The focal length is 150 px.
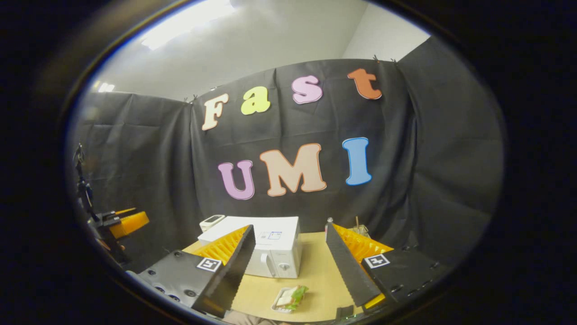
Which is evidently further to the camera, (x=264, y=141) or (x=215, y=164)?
(x=215, y=164)

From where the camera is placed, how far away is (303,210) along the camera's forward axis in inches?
33.69

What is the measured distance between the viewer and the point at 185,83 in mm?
957

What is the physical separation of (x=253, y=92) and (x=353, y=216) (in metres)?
1.15

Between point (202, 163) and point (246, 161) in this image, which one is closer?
point (246, 161)

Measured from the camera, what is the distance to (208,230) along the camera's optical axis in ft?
1.81

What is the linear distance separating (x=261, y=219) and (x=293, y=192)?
27.0 centimetres

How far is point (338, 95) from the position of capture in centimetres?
74.0

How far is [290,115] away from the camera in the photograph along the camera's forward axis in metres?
0.82

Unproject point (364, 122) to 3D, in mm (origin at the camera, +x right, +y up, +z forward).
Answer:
(436, 291, 722)

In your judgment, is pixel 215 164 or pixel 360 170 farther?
pixel 215 164

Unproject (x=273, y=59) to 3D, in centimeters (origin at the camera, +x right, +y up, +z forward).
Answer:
(-12.9, 96.7, 83.9)

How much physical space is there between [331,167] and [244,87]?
899mm

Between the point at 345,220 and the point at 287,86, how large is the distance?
3.428 ft

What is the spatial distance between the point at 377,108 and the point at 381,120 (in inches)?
3.56

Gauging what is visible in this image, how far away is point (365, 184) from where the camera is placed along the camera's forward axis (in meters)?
0.76

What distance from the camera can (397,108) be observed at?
0.64 m

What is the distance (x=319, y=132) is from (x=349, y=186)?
0.39 meters

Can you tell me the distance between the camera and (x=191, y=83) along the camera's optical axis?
0.98 m

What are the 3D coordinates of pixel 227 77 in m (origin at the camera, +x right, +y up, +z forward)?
(-0.538, 0.868, 0.937)

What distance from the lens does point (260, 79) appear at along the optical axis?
0.86 meters
